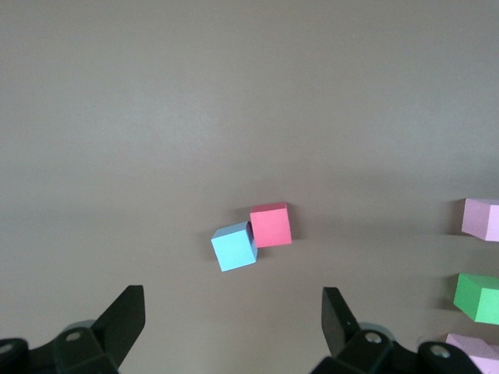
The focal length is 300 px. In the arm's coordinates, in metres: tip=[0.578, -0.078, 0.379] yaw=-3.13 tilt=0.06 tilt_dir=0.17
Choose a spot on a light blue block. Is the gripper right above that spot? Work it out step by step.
Light blue block: pixel (232, 241)
Where the gripper would land: (259, 204)
Error right in the image ≈ -0.043 m
Error up in the image ≈ -0.055 m
Image right, in the arm's axes = (cos(yaw), sin(yaw)) = (cos(-3.13), sin(-3.13)) = (-1.000, -0.012)
Image up, in the arm's axes = (-sin(yaw), cos(yaw)) = (0.012, -1.000)
Move = error right × image right + error up × image up = -0.043 × (-1.000, -0.012) + (-0.055) × (0.012, -1.000) = (0.042, 0.056) m
New position = tip + move = (0.578, -0.078) + (0.042, 0.056) = (0.620, -0.022) m
Length of the move = √(0.042² + 0.056²) = 0.070 m
Lined up (within 0.02 m)? 0.070 ≥ 0.02, so no
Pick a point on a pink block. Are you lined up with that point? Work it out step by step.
Pink block: pixel (269, 217)
Where the gripper would land: (259, 204)
Error right in the image ≈ 0.018 m
Error up in the image ≈ -0.015 m
Image right, in the arm's axes = (cos(yaw), sin(yaw)) = (cos(-3.13), sin(-3.13)) = (-1.000, -0.012)
Image up, in the arm's axes = (-sin(yaw), cos(yaw)) = (0.012, -1.000)
Move = error right × image right + error up × image up = 0.018 × (-1.000, -0.012) + (-0.015) × (0.012, -1.000) = (-0.018, 0.015) m
New position = tip + move = (0.578, -0.078) + (-0.018, 0.015) = (0.560, -0.063) m
Length of the move = √((-0.018)² + 0.015²) = 0.023 m
Lined up (within 0.02 m)? 0.023 ≥ 0.02, so no
